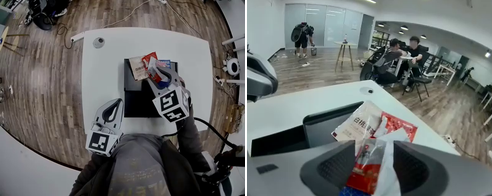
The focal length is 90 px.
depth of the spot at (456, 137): 1.17m
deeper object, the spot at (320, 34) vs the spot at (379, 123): the spot at (320, 34)
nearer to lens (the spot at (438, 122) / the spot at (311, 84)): the spot at (438, 122)
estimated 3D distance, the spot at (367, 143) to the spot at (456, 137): 1.90m
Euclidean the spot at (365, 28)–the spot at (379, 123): 6.31m
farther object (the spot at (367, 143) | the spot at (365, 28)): the spot at (365, 28)
